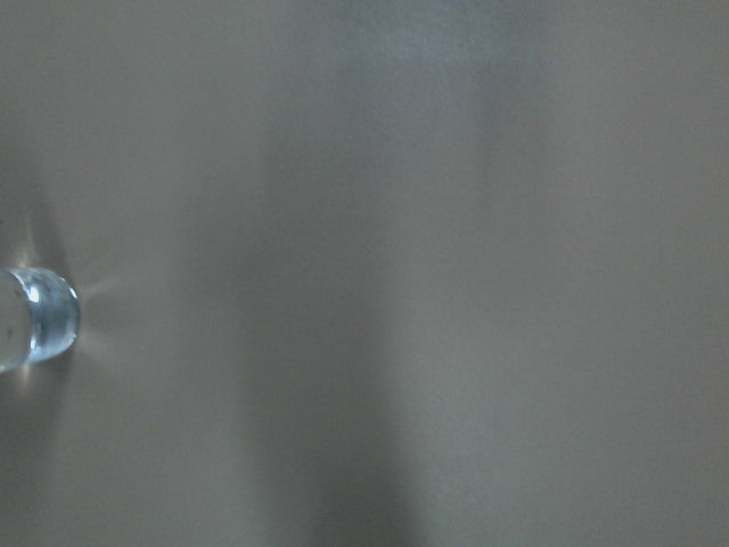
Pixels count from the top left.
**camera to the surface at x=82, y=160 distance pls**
I'd estimate 0.331 meters.

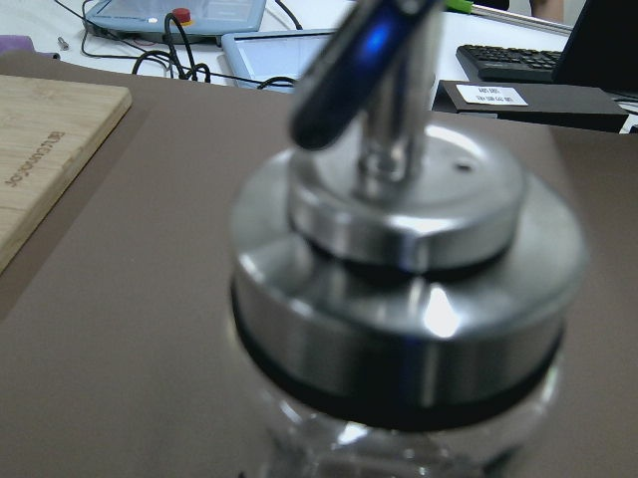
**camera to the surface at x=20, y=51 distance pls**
I'd estimate 0.473 meters.

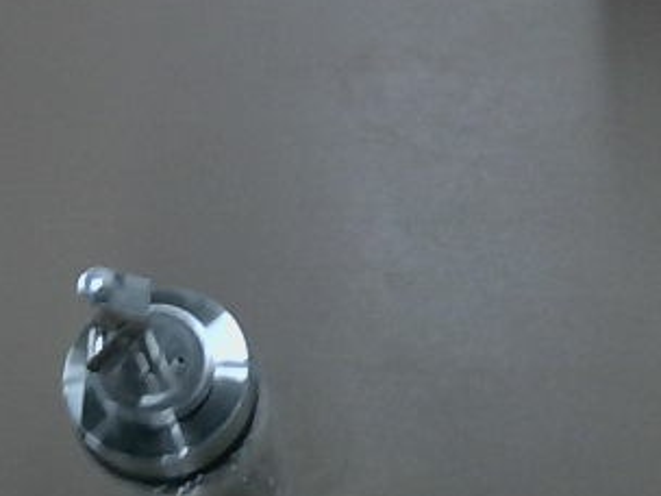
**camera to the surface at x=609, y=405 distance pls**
I'd estimate 0.433 meters.

